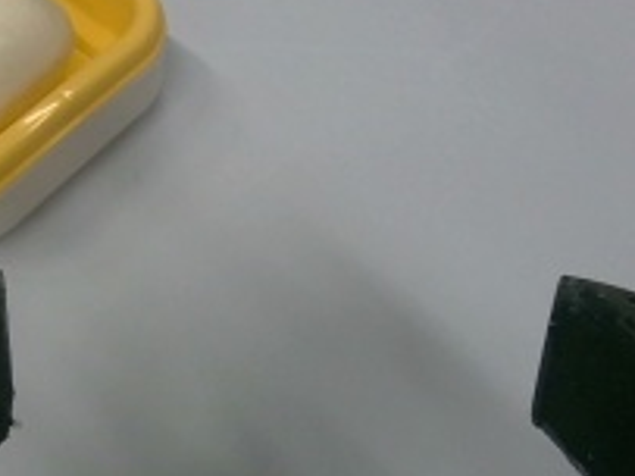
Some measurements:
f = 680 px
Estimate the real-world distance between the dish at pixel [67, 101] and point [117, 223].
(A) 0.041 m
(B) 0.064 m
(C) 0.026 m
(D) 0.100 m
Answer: A
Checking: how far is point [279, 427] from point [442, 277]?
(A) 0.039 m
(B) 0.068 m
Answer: B
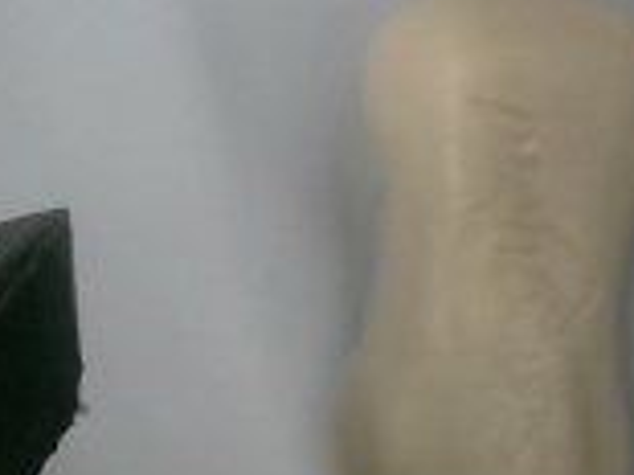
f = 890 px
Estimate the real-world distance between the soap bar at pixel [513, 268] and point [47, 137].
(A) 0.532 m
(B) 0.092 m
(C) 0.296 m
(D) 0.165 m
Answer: B
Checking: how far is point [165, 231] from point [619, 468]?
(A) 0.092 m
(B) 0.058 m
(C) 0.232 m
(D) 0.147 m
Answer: A
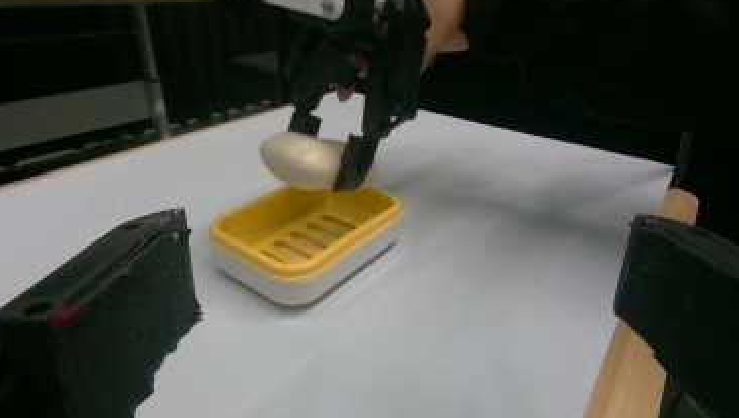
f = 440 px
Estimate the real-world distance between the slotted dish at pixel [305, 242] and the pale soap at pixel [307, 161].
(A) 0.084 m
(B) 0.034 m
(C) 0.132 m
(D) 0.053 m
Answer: A
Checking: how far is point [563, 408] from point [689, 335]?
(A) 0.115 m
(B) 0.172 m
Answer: B
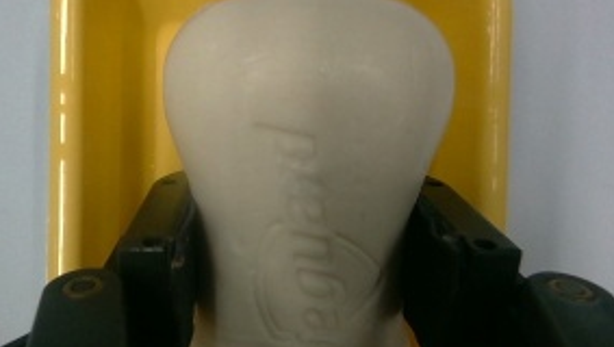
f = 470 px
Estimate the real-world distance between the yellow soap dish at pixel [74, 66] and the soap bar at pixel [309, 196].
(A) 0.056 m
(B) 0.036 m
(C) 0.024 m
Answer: A
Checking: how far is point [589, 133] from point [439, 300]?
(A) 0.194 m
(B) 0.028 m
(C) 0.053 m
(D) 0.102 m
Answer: D
